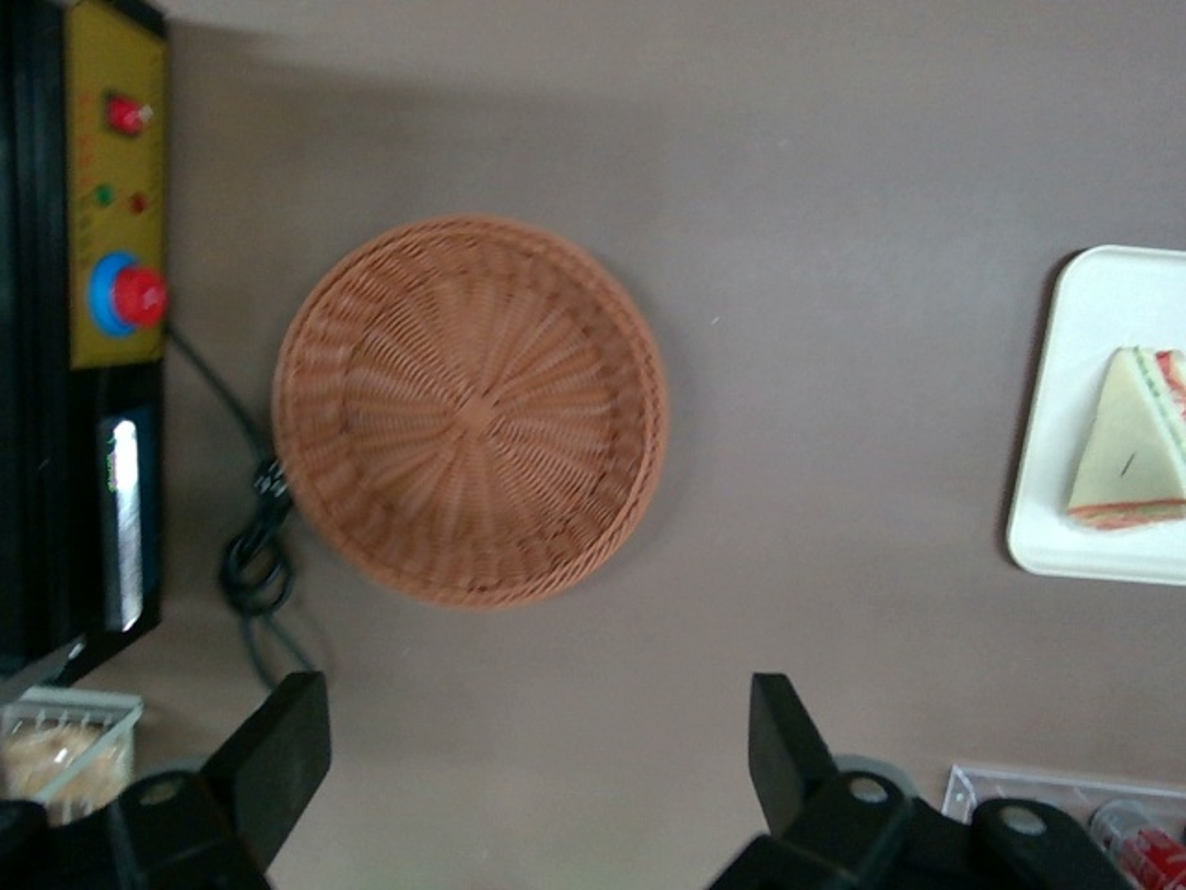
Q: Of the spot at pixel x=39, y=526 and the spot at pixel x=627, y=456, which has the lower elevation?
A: the spot at pixel x=627, y=456
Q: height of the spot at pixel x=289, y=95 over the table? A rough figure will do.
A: 0.00 m
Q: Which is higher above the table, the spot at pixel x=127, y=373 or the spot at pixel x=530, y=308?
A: the spot at pixel x=127, y=373
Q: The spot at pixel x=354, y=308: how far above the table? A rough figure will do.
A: 0.03 m
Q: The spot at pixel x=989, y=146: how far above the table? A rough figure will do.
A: 0.00 m
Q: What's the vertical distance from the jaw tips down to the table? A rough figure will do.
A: 0.43 m
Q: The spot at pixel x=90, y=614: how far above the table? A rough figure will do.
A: 0.10 m
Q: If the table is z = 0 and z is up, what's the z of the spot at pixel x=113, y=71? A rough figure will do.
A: 0.07 m
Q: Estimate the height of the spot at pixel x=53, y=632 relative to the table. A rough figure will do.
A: 0.13 m
